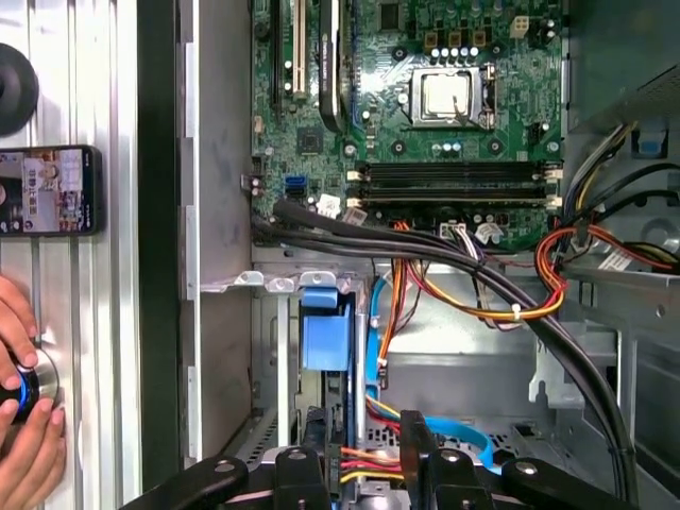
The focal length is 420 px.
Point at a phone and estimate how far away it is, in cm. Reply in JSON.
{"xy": [50, 185], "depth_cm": 37.4}
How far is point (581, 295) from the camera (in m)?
0.294
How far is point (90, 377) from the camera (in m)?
0.390
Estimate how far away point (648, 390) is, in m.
0.289
